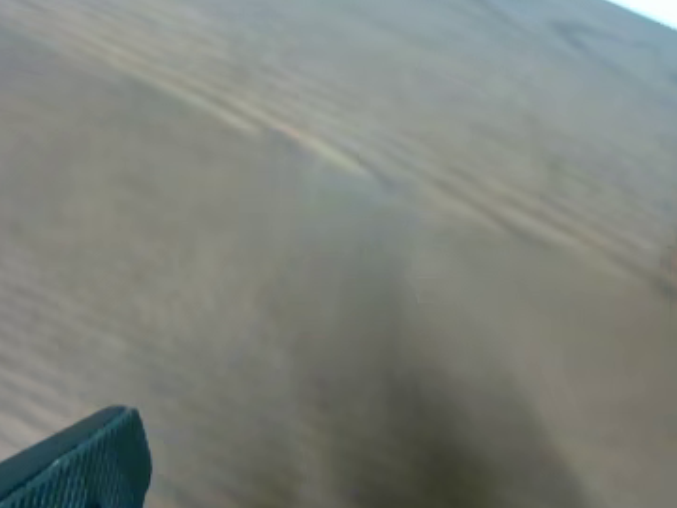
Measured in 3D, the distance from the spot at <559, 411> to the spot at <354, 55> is two hundred forty-seven millimetres.
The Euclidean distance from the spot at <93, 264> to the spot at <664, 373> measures two hundred fifty-seven millimetres.
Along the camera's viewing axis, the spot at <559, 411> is two hundred fifty-three millimetres out.
